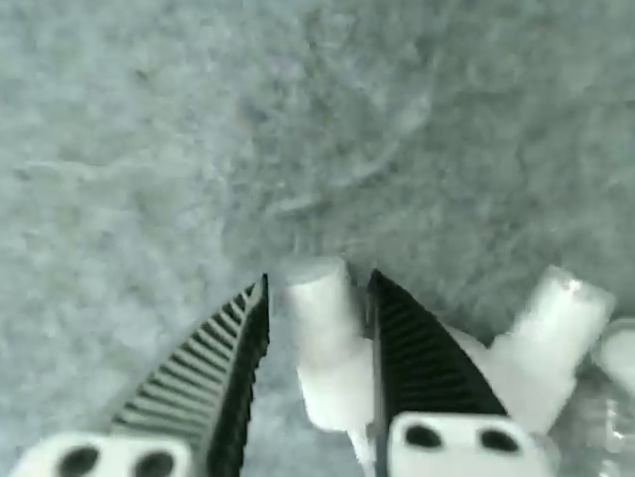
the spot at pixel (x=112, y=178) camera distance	0.122 metres.
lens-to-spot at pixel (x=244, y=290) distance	0.123 metres.
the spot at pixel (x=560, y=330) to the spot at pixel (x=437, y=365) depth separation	0.021 metres.
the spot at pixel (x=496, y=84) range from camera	0.118 metres.
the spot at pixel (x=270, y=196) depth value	0.124 metres.
